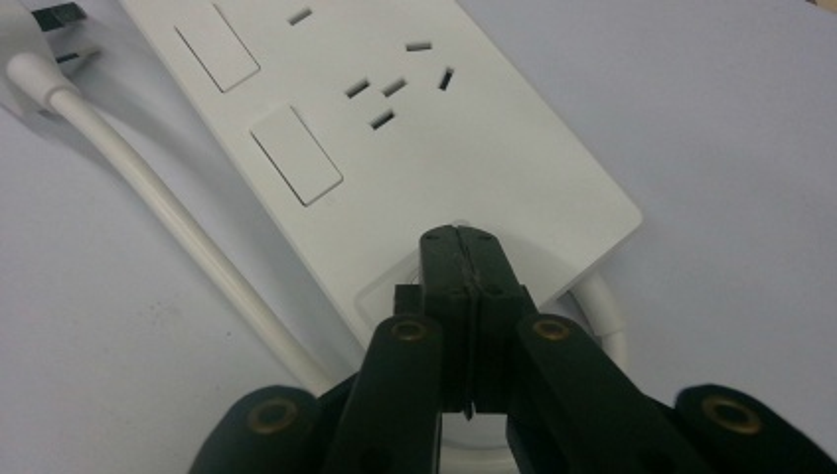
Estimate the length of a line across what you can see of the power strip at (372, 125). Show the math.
Real size ≈ 8.4 cm
Edge pixels: (264, 202), (489, 42)
Apparent size = sqrt((489 - 264)^2 + (202 - 42)^2) = 276 px
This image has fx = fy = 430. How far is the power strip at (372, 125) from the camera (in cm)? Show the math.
Depth = focal length * real size / apparent size = 430 * 8.4 / 276 = 13.1 cm
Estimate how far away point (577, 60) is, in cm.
15.9
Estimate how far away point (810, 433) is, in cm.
13.1
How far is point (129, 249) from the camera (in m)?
0.14
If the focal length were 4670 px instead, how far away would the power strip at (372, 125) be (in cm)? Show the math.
Depth = focal length * real size / apparent size = 4670 * 8.4 / 276 = 142.1 cm
